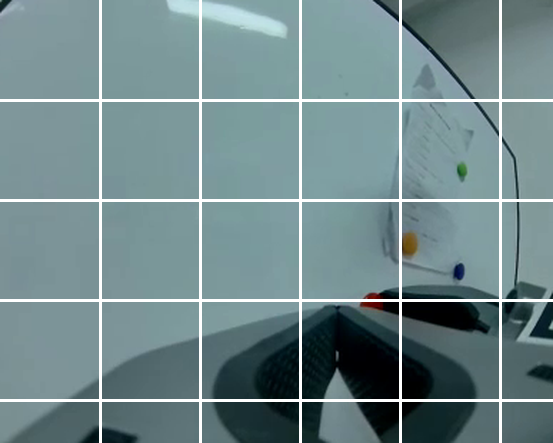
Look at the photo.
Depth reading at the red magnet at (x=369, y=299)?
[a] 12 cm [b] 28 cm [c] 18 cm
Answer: c
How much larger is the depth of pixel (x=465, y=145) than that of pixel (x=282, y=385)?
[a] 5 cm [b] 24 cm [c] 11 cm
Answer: b
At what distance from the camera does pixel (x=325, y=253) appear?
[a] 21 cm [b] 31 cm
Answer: a
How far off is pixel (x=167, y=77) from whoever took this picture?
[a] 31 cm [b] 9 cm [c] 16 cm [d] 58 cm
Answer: c
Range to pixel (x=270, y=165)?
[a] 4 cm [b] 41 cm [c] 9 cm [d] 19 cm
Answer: d
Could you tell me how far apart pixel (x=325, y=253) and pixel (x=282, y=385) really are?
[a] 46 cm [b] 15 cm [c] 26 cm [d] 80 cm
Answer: b
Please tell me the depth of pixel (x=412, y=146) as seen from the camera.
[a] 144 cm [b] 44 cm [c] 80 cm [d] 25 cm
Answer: d
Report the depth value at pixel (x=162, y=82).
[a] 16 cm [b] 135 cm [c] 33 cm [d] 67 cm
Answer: a
